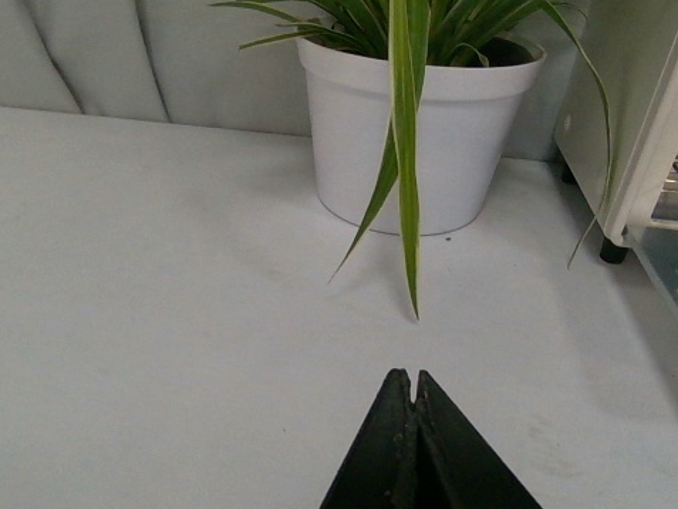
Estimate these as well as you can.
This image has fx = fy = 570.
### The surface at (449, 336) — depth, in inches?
13.2 in

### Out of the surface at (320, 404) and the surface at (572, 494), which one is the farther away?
The surface at (320, 404)

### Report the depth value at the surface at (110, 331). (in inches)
12.6 in

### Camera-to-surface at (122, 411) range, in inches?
10.7 in

